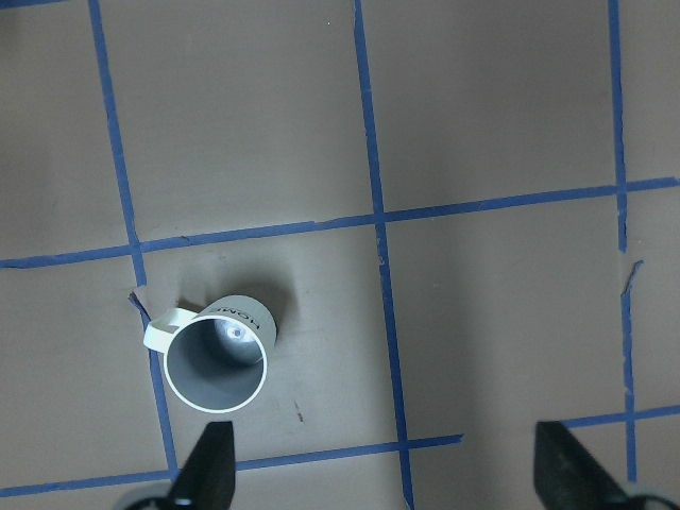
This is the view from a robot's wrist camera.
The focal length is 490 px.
sideways move to the cup @ (x=218, y=347):
left 13.8 cm
jaw tips to the cup @ (x=218, y=347) forward along the gripper's pointing direction:
33.0 cm
